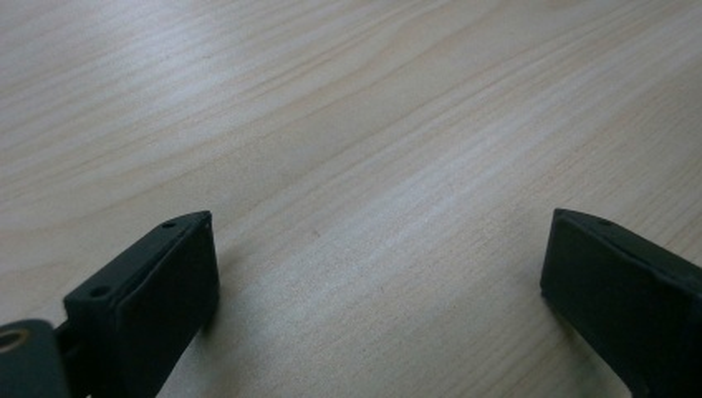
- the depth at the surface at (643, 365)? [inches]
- 2.4 in
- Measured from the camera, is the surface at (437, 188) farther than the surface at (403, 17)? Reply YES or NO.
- NO
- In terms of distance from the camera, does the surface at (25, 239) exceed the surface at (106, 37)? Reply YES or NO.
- NO
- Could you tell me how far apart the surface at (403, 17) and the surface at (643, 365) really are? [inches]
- 5.7 in
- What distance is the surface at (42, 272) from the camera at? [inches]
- 4.0 in
